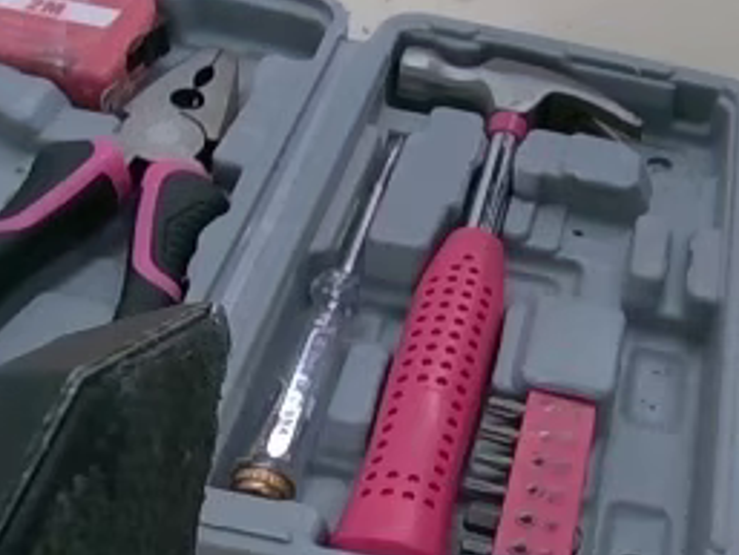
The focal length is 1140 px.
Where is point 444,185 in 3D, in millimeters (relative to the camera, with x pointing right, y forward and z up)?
(20, 302, 24)

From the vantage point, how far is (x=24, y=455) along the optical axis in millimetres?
68

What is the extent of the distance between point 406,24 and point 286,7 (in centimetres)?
3.6

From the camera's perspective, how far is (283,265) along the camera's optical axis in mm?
270

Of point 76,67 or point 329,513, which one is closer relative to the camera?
point 329,513

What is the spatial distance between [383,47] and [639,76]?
7.5 centimetres

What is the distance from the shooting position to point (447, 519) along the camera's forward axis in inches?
8.89

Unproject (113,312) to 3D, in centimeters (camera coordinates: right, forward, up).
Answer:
(-5.9, 28.3, -0.9)

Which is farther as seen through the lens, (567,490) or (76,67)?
(76,67)

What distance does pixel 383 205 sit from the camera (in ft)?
0.973

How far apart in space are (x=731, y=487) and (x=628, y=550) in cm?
2.7

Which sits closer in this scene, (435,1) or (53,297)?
(53,297)

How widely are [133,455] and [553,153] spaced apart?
245 millimetres

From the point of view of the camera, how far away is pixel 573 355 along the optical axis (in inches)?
10.15

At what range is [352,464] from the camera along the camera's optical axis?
0.246 meters

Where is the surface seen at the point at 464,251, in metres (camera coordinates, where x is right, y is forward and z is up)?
(0.024, 0.283, 0.006)

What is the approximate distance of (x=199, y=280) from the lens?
27.2 centimetres

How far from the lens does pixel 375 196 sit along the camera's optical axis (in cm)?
30.6

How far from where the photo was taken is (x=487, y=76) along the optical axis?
0.340m

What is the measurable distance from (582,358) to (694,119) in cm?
11.6

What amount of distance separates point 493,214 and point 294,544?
0.117 metres
